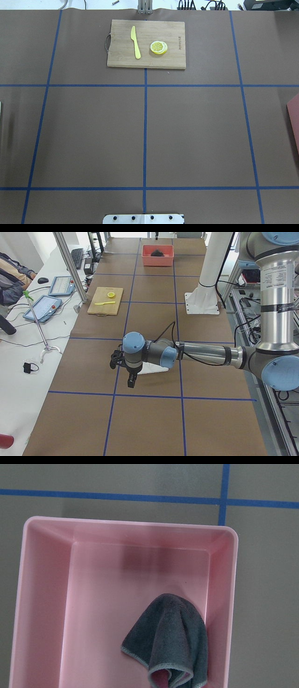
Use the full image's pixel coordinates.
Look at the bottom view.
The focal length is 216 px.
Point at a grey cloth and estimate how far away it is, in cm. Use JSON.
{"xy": [173, 646], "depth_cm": 26.0}
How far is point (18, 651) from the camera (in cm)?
25.7
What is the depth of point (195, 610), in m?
0.319
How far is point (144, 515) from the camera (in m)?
0.347
